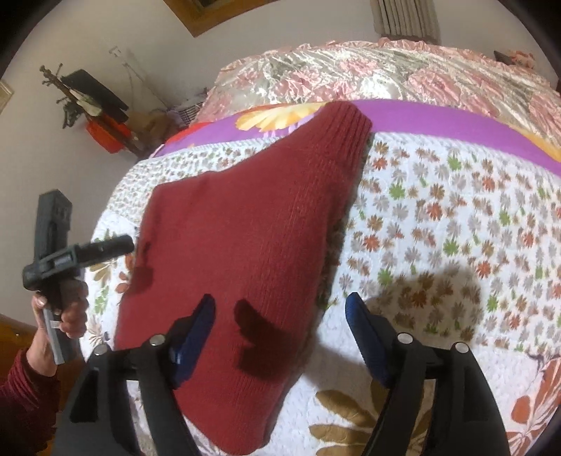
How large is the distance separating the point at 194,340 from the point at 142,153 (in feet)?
6.523

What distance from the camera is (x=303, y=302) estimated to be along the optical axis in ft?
0.418

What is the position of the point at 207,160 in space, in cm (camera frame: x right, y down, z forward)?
(-9.3, -9.8, 24.6)

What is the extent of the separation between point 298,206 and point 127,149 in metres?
1.933

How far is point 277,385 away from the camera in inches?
4.66

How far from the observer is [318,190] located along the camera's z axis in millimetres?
135

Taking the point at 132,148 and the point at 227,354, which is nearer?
the point at 227,354

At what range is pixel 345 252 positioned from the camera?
0.142m

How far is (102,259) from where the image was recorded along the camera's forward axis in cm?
19.3

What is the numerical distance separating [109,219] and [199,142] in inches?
10.66

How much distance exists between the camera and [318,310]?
137 millimetres

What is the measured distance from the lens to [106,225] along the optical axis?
34.2 centimetres

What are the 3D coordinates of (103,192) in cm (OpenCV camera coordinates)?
(-151.8, -39.6, 133.2)

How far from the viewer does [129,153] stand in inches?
56.08

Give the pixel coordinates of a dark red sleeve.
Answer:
(26, 403)

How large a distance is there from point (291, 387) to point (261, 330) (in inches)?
2.06

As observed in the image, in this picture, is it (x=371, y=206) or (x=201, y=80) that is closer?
(x=371, y=206)

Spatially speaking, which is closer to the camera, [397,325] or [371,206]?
[397,325]
